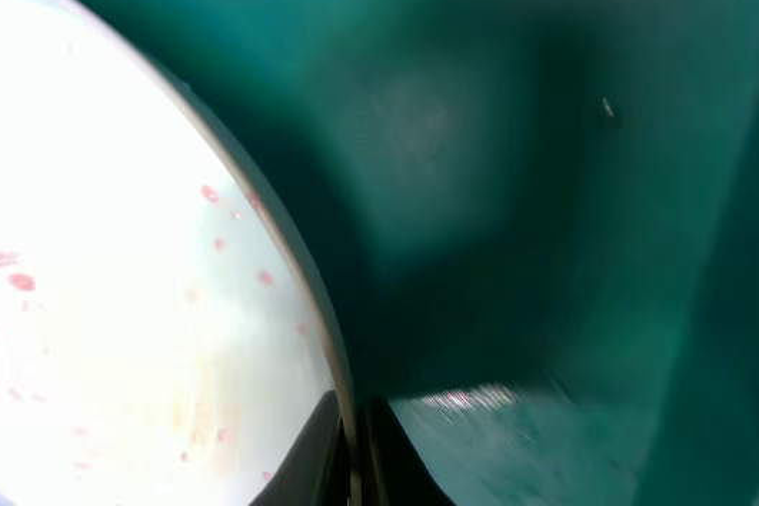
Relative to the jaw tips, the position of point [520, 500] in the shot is lower.
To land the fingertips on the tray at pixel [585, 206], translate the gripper 1.6 in to the right, 1.7 in up and 0.2 in forward.
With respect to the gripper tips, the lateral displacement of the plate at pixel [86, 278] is 2.6 in to the left.
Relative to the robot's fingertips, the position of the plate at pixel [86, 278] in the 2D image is higher.
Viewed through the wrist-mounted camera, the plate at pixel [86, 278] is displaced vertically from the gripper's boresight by 0.6 in up.
